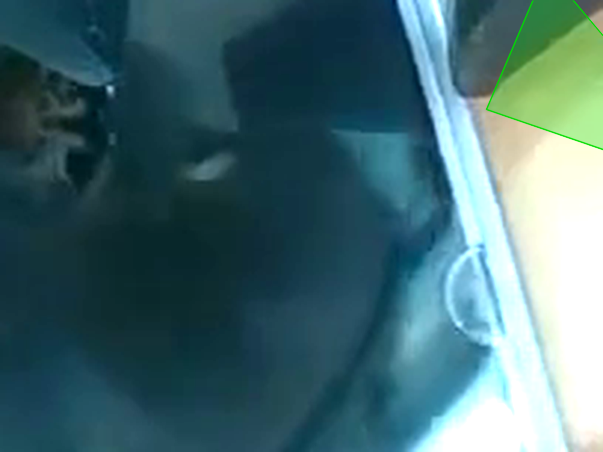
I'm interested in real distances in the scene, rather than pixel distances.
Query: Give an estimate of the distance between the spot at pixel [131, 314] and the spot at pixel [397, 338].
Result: 1.7 inches.
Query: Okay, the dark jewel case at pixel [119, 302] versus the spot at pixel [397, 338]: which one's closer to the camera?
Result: The spot at pixel [397, 338].
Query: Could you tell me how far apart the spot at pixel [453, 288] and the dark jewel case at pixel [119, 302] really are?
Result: 2.1 inches.
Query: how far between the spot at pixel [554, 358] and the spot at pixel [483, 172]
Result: 0.9 inches.
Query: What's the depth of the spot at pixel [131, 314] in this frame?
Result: 5.6 inches.
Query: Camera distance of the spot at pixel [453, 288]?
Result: 4.5 inches.
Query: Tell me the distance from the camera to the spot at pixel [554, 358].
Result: 4.2 inches.
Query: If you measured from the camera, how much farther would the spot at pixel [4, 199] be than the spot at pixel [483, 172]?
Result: 1.8 inches.
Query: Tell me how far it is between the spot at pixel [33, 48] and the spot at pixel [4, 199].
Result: 2.7 inches.
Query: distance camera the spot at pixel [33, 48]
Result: 3.7 inches.
